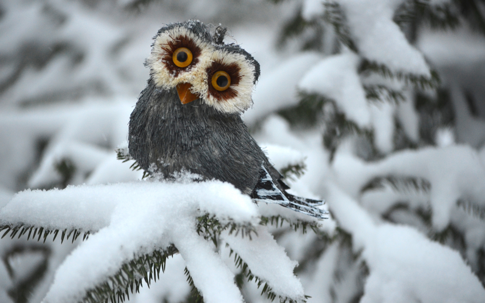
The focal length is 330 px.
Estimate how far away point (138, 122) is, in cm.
25.3
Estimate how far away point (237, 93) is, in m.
0.24
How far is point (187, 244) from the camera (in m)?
0.23
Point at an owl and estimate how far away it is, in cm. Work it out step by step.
Pixel: (203, 116)
Edges: (156, 36), (318, 217)
Size in the image = √((318 - 156)² + (217 - 36)²) = 243 px
Actual size ≈ 18.0 cm
Distance from the camera = focal length × actual size / size in the image = 330 × 18.0 / 243 = 24.4 cm
